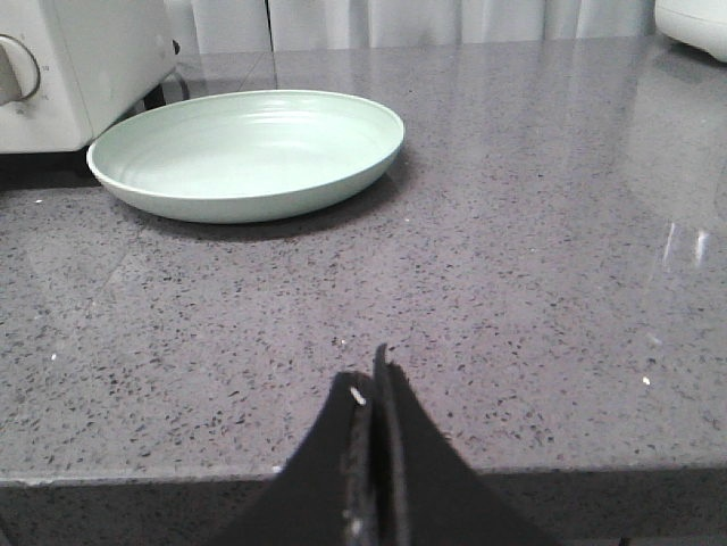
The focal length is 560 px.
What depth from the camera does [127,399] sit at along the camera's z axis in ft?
0.670

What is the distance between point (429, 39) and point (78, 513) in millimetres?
665

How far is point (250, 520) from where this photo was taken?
0.067 m

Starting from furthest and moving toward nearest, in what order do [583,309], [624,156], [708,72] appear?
1. [708,72]
2. [624,156]
3. [583,309]

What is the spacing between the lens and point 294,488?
0.073 meters

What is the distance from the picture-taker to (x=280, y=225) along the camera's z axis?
31.3 cm

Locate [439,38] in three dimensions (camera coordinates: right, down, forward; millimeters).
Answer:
(100, -280, 710)

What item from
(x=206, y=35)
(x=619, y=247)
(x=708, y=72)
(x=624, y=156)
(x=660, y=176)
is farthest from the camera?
(x=206, y=35)

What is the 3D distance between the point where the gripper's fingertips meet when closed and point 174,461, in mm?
95

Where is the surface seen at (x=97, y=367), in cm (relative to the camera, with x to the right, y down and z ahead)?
(-10.2, 4.2, 21.9)

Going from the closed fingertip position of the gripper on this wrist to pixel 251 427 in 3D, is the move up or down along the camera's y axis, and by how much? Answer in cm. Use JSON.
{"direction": "down", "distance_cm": 2.5}

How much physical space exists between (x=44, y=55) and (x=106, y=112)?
56mm

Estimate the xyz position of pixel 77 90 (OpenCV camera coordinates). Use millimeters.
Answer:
(-168, -101, 336)

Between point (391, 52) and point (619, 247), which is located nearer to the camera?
point (619, 247)

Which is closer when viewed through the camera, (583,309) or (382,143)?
(583,309)

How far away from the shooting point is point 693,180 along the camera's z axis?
343mm

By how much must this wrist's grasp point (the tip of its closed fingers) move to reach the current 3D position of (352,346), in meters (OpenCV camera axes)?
(-0.006, 0.003, 0.107)

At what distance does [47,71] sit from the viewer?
0.321 metres

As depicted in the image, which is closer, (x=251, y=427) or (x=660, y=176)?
(x=251, y=427)

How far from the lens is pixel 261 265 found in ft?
0.912

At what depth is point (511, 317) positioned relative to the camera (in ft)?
0.773

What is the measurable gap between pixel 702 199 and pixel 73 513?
0.339m

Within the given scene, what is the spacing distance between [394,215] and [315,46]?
1.539ft

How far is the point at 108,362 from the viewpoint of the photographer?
221mm

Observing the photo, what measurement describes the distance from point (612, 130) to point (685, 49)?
315 mm

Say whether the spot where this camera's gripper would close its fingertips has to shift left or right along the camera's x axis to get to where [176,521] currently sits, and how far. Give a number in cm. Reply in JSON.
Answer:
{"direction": "left", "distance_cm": 6.2}

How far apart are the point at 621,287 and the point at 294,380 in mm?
151
